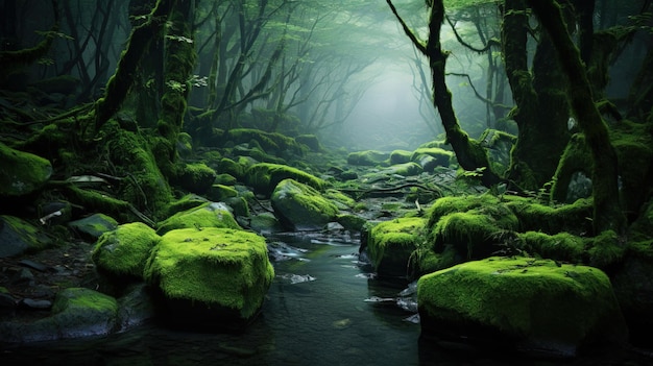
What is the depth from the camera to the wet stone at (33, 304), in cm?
435.2
